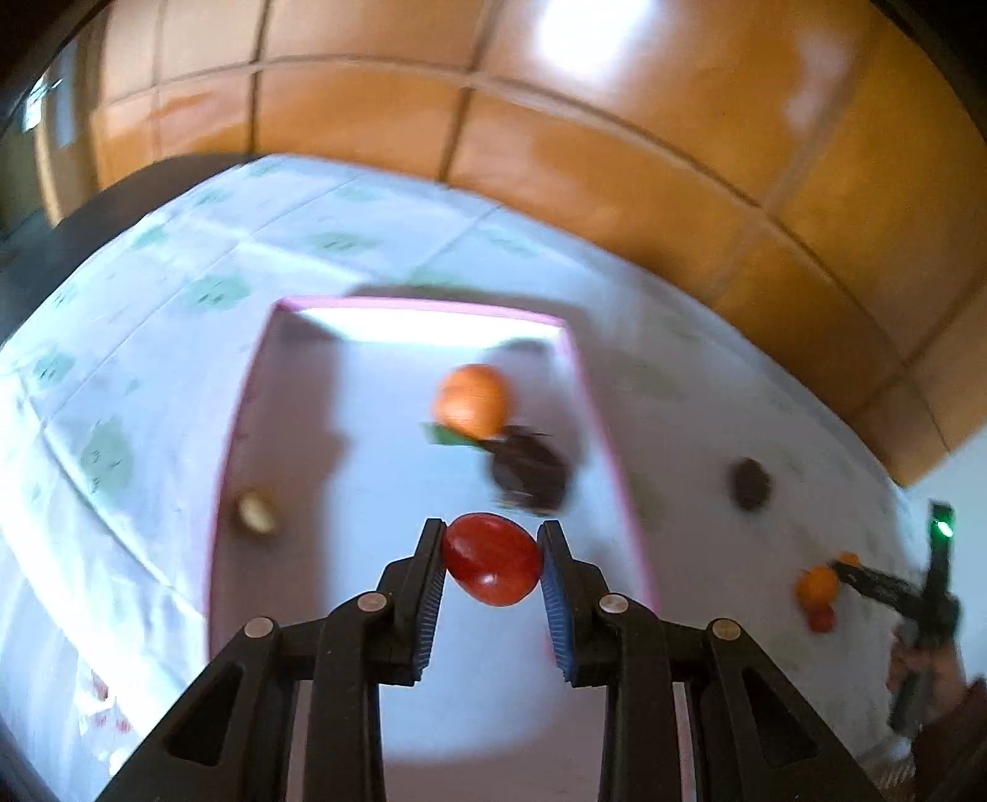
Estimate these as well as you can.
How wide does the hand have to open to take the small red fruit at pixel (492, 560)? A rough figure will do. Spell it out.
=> Three centimetres.
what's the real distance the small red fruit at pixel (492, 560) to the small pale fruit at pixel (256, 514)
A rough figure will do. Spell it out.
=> Ten centimetres.
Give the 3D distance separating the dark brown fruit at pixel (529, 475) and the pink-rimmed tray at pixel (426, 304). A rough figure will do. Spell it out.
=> Thirteen centimetres.
